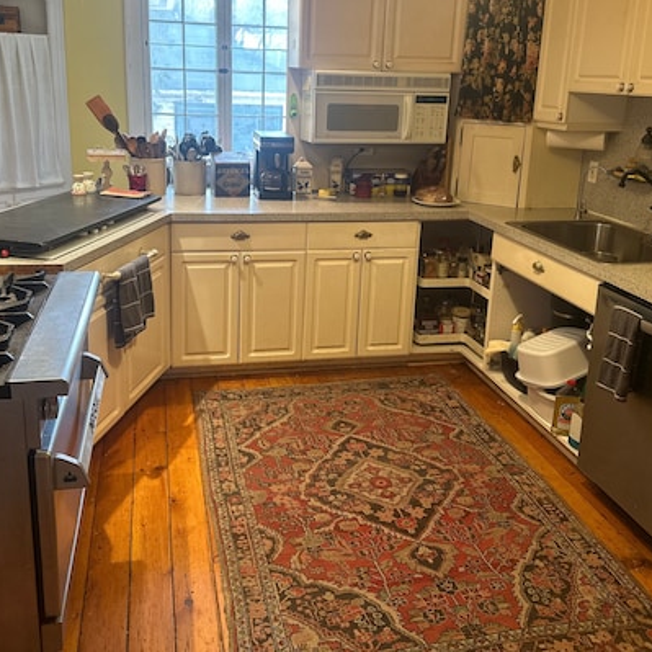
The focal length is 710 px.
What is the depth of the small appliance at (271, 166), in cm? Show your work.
Opposite edges: (274, 132), (274, 199)
True size: about 35.7 cm
Size in pixels = 199 - 132 = 67 px
Depth = focal length * true size / size in pixels = 710 * 35.7 / 67 = 378.3 cm
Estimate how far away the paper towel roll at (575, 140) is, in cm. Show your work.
Opposite edges: (545, 139), (606, 141)
True size: about 30.0 cm
Size in pixels = sqrt((606 - 545)^2 + (141 - 139)^2) = 61 px
Depth = focal length * true size / size in pixels = 710 * 30.0 / 61 = 349.2 cm
